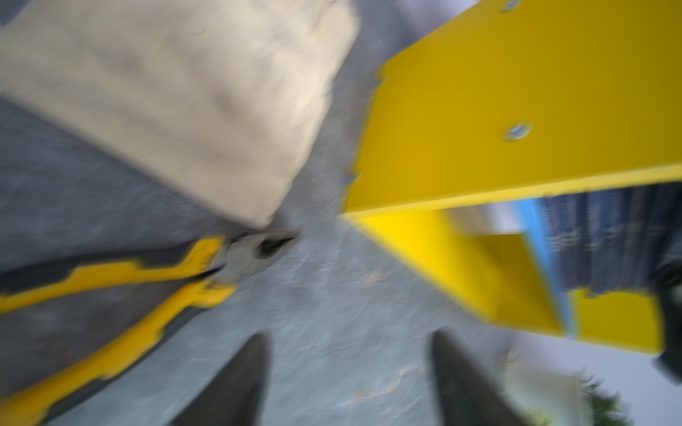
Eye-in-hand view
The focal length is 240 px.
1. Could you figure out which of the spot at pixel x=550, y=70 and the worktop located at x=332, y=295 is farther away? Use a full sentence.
Depth comparison of the spot at pixel x=550, y=70 and the worktop located at x=332, y=295: the farther is the worktop located at x=332, y=295.
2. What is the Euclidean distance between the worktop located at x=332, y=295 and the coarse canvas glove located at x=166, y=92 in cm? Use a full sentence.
Between the worktop located at x=332, y=295 and the coarse canvas glove located at x=166, y=92, the distance is 17.3 centimetres.
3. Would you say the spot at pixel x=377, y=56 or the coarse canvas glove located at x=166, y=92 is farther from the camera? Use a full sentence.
Of the spot at pixel x=377, y=56 and the coarse canvas glove located at x=166, y=92, the one sitting further away is the spot at pixel x=377, y=56.
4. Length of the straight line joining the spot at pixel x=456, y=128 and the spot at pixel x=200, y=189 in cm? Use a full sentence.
As the crow flies, the spot at pixel x=456, y=128 to the spot at pixel x=200, y=189 is 17.6 centimetres.
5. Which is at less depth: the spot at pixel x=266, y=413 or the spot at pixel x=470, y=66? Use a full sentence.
Comparing the spot at pixel x=266, y=413 with the spot at pixel x=470, y=66, the nearer to the camera is the spot at pixel x=266, y=413.
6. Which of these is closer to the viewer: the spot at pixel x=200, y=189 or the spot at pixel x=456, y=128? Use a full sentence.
Measured from the camera, the closer of the spot at pixel x=200, y=189 and the spot at pixel x=456, y=128 is the spot at pixel x=200, y=189.
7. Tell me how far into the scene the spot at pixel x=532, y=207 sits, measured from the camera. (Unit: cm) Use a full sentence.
The range from the camera to the spot at pixel x=532, y=207 is 14.3 centimetres.
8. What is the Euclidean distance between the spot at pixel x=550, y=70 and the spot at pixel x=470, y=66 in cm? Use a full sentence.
distance from the spot at pixel x=550, y=70 to the spot at pixel x=470, y=66 is roughly 6.0 centimetres
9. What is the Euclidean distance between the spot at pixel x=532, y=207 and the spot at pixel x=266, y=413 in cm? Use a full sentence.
From the spot at pixel x=532, y=207 to the spot at pixel x=266, y=413 it is 20.7 centimetres.
